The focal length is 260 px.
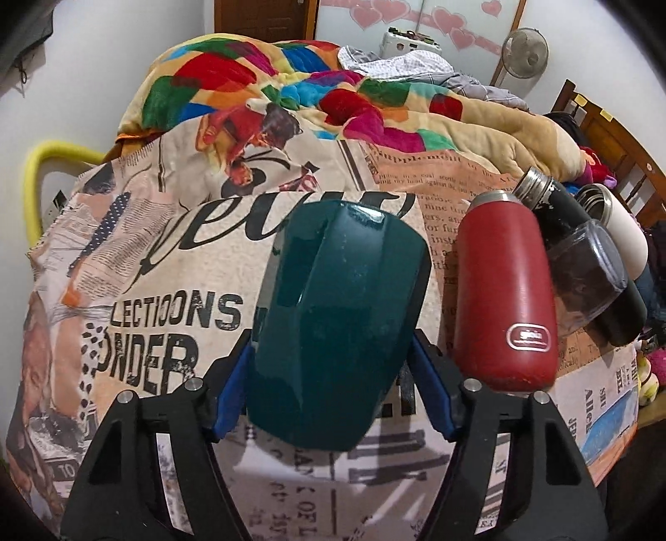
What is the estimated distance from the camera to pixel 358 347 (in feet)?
0.271

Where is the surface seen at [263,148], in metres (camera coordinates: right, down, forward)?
(-0.087, -0.147, 0.282)

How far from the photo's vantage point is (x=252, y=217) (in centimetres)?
17.8

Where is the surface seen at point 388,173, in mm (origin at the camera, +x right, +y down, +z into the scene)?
(78, -137, 348)

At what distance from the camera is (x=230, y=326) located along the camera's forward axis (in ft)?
0.448

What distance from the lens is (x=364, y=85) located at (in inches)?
20.28

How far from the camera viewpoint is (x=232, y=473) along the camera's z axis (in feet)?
0.308

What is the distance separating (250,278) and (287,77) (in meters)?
0.648

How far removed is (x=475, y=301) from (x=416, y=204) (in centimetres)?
10.6

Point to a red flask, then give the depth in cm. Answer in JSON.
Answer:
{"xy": [504, 291], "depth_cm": 10.1}

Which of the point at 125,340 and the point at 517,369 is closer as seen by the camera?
the point at 517,369

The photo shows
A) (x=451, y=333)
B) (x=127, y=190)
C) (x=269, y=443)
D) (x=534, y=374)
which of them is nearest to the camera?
(x=534, y=374)

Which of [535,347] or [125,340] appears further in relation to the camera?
[125,340]

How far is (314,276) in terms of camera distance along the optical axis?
0.088 m

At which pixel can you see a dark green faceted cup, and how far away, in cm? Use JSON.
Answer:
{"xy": [337, 321], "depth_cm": 8.3}

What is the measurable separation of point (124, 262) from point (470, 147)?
63.7 centimetres

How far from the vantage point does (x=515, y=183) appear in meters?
0.390

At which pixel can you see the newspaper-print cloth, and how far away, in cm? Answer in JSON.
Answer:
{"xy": [167, 266], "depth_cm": 15.9}

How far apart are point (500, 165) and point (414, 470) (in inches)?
22.25

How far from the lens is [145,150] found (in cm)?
35.8
